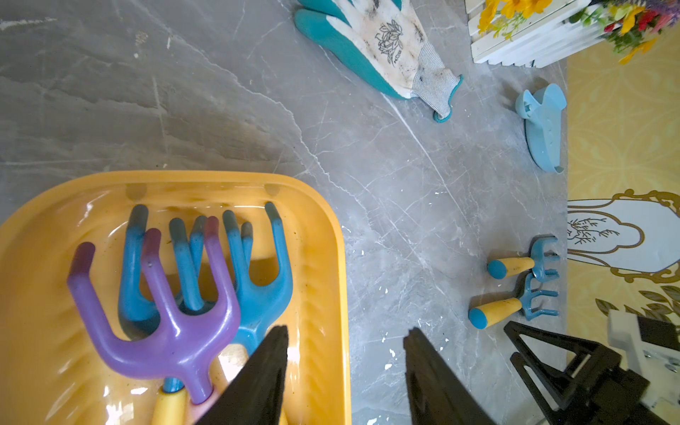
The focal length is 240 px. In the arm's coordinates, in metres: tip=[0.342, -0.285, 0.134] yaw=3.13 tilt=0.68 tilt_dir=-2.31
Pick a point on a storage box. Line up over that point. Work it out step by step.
Storage box: pixel (339, 257)
Spot straight below the gripper: (279, 278)
Error right in the picture ≈ 0.032 m
Error up in the picture ≈ 0.018 m
Picture right, in the arm's axes = (cos(yaw), sin(yaw)) = (cos(3.13), sin(3.13)) = (-1.000, 0.012)
Picture up, in the arm's axes = (-sin(yaw), cos(yaw)) = (-0.012, -1.000)
Move = error right × picture right + error up × picture up = 0.032 × (-1.000, 0.012) + 0.018 × (-0.012, -1.000) = (-0.032, -0.018) m
Goal = tip + move = (0.342, -0.285) + (-0.032, -0.018) = (0.310, -0.303) m
Distance to move = √((-0.032)² + (-0.018)²) = 0.037 m
Lined up already (within 0.02 m)? 0.037 ≥ 0.02, so no
